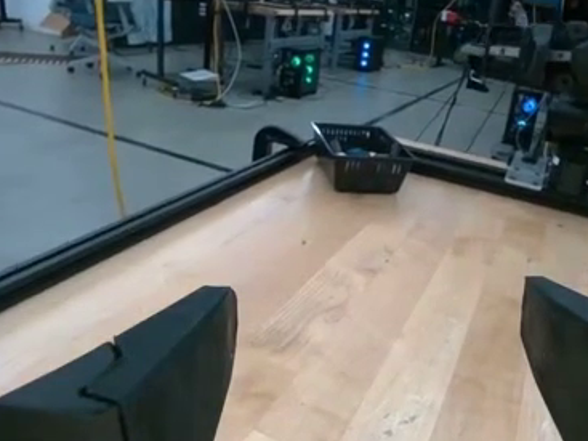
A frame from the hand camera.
Tell me if the surface at (374, 377) is beyond 0.2 m from the camera.
[a] No
[b] Yes
b
The surface at (133, 145) is how far from the surface at (177, 80)?
[a] 3.39 m
[b] 1.51 m
[c] 1.01 m
[d] 2.26 m
b
Can you tell how far the surface at (80, 39) is from the camera?
[a] 3.39 m
[b] 5.60 m
b
I'm checking: the surface at (223, 66) further than 3.8 m from the camera?
[a] No
[b] Yes
b
What is the depth value of the surface at (133, 145)?
[a] 6.54 m
[b] 3.33 m
b
which is nearer, the surface at (505, 430) or the surface at (177, 80)
[a] the surface at (177, 80)
[b] the surface at (505, 430)
b
